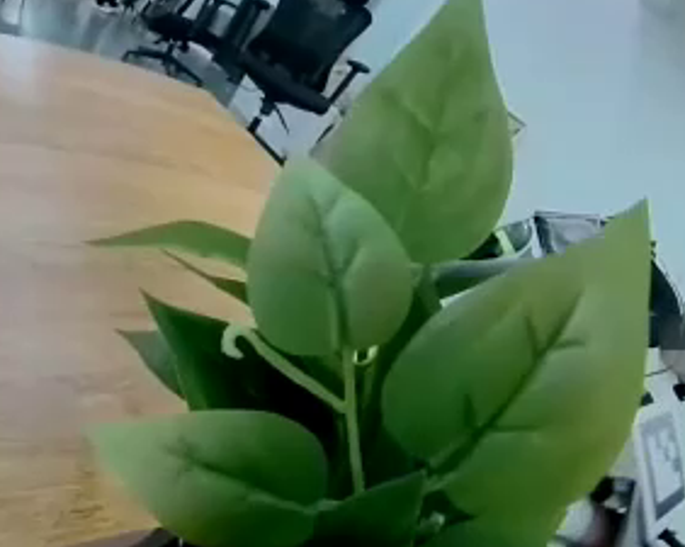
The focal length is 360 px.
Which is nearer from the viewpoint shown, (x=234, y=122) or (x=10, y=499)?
(x=10, y=499)

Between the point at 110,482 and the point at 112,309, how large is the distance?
0.416 feet

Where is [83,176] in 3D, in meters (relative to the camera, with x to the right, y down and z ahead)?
(-0.246, -0.112, 0.310)

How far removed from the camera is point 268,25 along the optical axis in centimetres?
196.3

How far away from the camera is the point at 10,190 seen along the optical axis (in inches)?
8.99

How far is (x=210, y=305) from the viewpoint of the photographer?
30.0 centimetres

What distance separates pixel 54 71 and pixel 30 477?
644mm

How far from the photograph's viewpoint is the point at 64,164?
1.000 ft

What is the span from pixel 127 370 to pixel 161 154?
36.2 centimetres

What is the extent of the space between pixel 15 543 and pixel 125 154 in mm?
432

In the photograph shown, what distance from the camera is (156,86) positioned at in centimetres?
68.0

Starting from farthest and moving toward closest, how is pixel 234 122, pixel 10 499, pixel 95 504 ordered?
pixel 234 122 → pixel 95 504 → pixel 10 499

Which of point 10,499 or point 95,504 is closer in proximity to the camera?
point 10,499

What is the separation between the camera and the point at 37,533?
0.310 ft

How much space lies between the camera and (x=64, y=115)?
0.376 m

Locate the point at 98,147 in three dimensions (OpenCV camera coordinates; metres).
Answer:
(-0.269, -0.166, 0.370)

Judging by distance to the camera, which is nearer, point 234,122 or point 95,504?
point 95,504

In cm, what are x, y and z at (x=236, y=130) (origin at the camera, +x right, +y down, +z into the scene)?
(-20.2, -30.9, 76.2)

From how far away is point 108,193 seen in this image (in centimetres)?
31.8

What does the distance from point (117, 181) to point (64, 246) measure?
0.459 feet

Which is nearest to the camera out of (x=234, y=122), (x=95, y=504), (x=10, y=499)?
(x=10, y=499)

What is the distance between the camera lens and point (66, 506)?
113 millimetres

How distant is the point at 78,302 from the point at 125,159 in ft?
0.839
